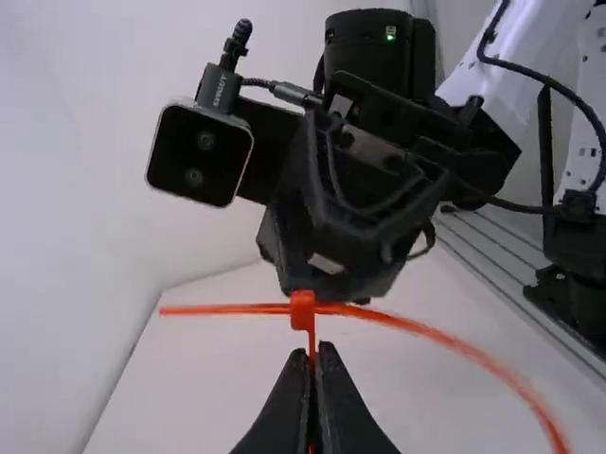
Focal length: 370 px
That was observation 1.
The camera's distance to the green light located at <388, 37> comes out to nine inches.
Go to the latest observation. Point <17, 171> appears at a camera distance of twenty-four inches.
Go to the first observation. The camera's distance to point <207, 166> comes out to seven inches.
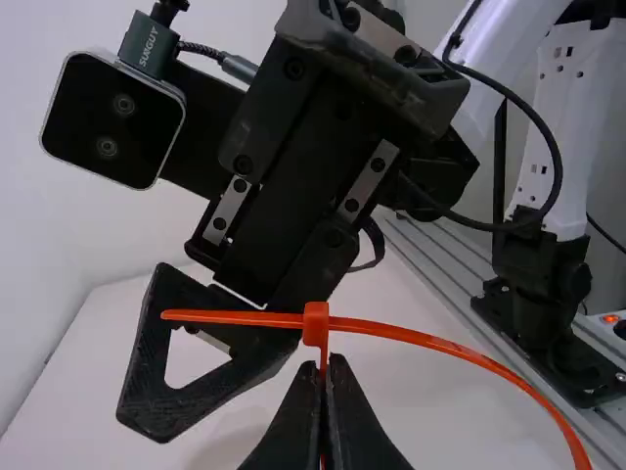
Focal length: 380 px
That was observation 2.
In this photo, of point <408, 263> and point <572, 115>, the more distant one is point <408, 263>.
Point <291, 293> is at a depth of six inches.
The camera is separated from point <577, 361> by seventeen inches.
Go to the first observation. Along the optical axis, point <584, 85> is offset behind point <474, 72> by three inches.
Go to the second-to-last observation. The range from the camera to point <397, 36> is nine inches.
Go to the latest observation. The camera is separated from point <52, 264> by thirty inches.
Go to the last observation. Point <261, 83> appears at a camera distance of five inches.
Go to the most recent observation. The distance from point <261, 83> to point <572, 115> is thirteen inches.
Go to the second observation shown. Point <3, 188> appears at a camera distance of twenty-seven inches.
